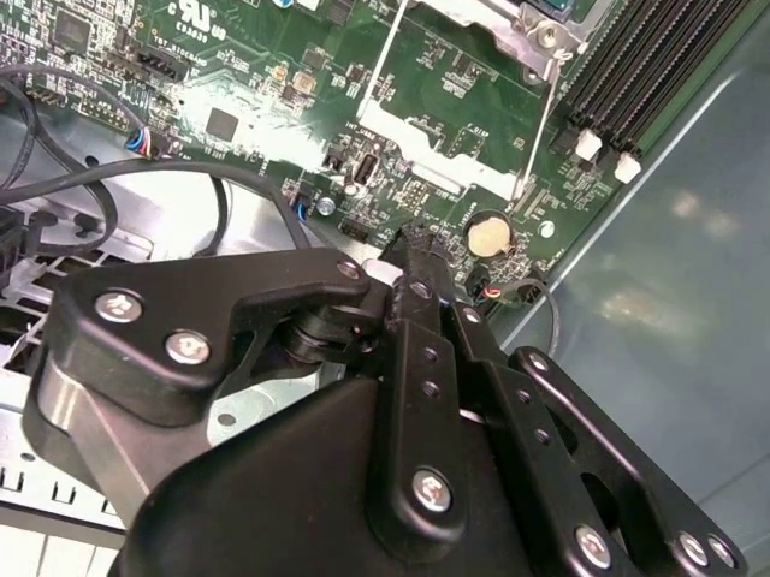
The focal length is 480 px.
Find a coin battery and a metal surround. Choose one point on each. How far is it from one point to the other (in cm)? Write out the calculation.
Coin battery: at (489, 232), depth ≈ 21.3 cm
Metal surround: at (535, 31), depth ≈ 16.9 cm
Difference across the image ≈ 6.8 cm
Depth difference = 21.3 - 16.9 = 4.4 cm
Straight-line distance = √(difference across the image² + depth difference²) = √(6.8² + 4.4²) = 8.1 cm
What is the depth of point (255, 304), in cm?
8.9
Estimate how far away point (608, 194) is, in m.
0.211
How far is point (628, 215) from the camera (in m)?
0.204
